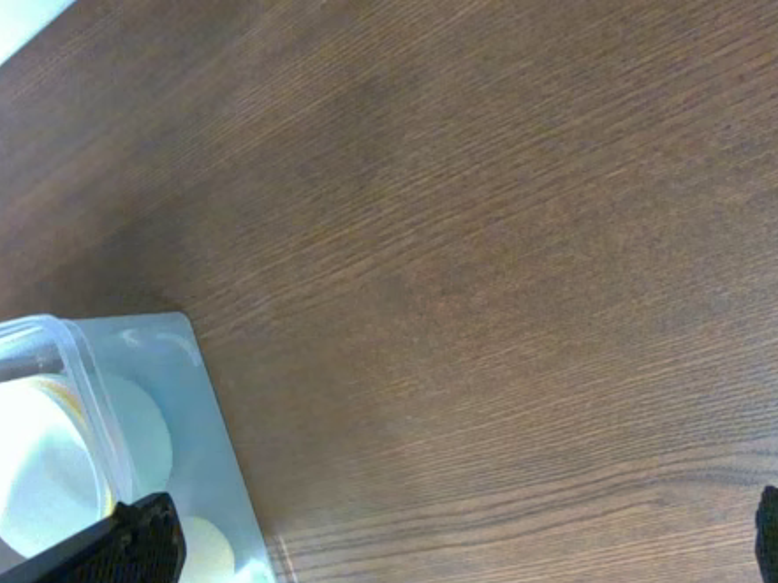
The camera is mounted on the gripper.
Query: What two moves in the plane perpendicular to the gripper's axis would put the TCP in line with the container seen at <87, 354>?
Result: Left: 196 mm and down: 72 mm.
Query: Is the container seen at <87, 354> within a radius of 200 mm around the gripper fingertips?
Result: No.
